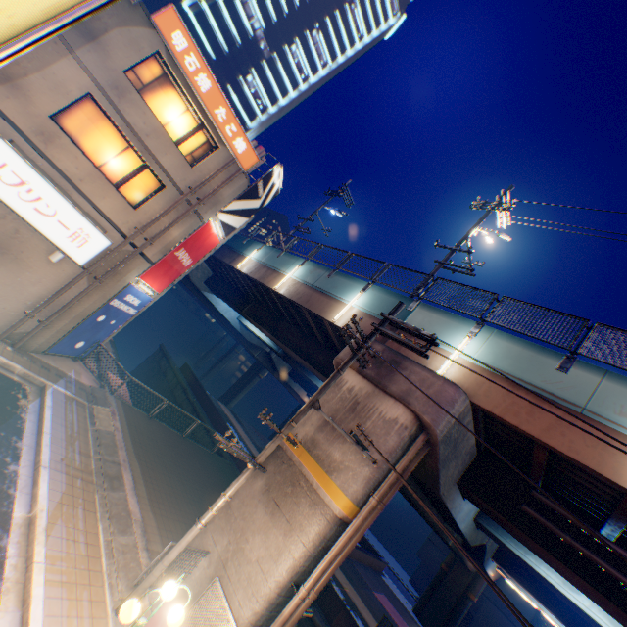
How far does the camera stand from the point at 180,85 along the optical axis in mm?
12484

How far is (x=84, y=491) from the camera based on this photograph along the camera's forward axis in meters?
8.91

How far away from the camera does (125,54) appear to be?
11156 mm

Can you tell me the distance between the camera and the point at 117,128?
38.7ft

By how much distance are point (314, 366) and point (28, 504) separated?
11.8m

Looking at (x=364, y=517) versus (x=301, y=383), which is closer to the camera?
(x=364, y=517)

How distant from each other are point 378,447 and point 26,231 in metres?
13.9

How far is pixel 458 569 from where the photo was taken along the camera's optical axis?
2873 centimetres

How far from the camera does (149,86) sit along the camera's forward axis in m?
12.3

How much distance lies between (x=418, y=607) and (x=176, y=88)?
42.1 meters

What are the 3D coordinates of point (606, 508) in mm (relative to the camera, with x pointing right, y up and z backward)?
(7517, -5007, -8031)

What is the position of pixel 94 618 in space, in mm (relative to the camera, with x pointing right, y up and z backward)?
(-4463, -6221, -6391)

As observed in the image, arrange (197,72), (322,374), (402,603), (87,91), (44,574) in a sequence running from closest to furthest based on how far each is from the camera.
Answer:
(44,574)
(87,91)
(197,72)
(322,374)
(402,603)

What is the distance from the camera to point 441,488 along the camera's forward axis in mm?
10000

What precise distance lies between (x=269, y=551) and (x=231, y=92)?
4581 centimetres

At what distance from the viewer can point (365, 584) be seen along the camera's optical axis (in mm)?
23453

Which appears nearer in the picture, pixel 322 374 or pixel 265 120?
pixel 322 374

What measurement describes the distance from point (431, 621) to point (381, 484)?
1203 inches

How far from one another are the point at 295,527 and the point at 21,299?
41.4 ft

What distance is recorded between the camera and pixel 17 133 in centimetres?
1026

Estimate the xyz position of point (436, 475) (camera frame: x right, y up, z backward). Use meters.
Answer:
(3.74, -4.93, -9.54)

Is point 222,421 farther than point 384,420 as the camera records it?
Yes

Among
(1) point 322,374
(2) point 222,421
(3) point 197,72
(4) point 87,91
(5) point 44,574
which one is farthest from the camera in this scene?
(2) point 222,421
